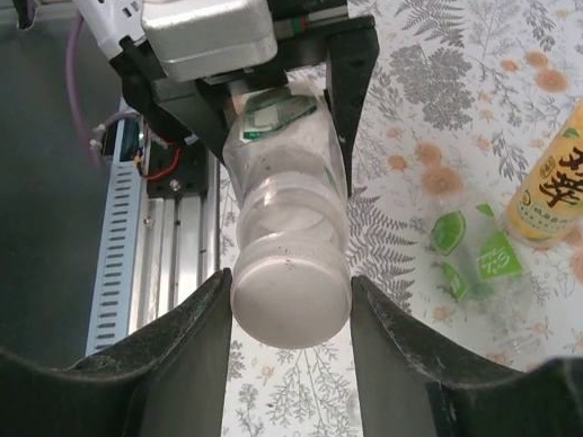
Of the surface at (x=376, y=14) and the surface at (x=574, y=259), nearest the camera position is the surface at (x=574, y=259).
Of the surface at (x=51, y=178) and the surface at (x=470, y=19), nearest the camera position is the surface at (x=51, y=178).
Of the surface at (x=418, y=262) and the surface at (x=553, y=2), nearest the camera position is the surface at (x=418, y=262).
